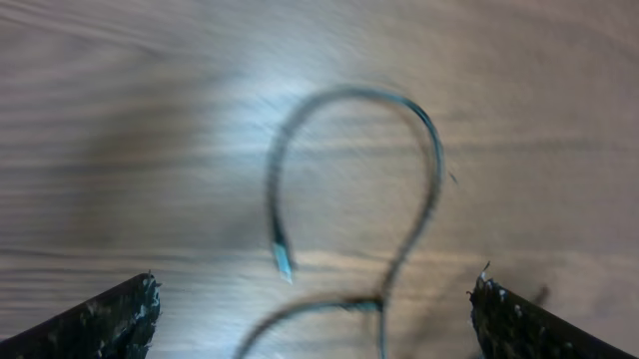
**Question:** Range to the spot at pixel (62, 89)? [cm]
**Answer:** 17.9 centimetres.

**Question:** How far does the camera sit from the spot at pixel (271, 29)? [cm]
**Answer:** 21.1 centimetres.

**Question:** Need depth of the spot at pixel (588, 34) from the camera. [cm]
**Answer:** 30.6 centimetres.

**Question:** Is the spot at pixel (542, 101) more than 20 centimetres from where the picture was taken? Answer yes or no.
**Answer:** Yes.

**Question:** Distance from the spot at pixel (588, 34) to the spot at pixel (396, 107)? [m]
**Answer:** 0.221 metres.

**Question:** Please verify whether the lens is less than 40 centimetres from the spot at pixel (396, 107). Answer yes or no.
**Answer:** Yes.

